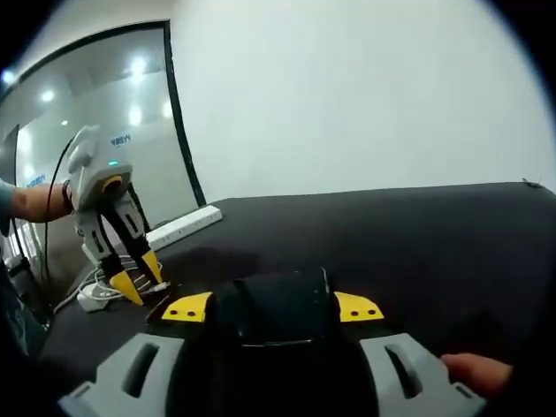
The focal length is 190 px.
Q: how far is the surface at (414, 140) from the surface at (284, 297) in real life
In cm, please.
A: About 33.1 cm
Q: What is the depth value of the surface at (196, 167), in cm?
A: About 99.9 cm
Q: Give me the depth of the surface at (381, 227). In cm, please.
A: About 19.4 cm
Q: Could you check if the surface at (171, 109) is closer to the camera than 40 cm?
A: No
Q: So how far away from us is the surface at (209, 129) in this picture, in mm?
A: About 747 mm
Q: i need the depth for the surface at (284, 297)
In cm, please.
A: About 10.3 cm
